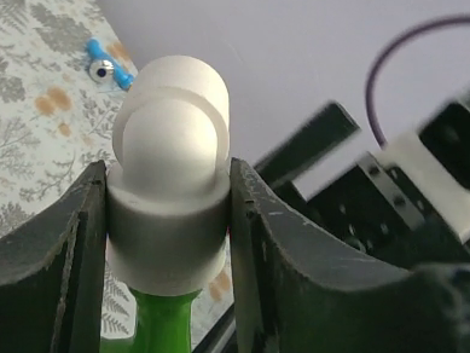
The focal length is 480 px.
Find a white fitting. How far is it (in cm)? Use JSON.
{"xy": [167, 181], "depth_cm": 12.5}
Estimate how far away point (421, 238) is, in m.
0.233
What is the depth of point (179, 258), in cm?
13.2
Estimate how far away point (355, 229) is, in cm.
25.7
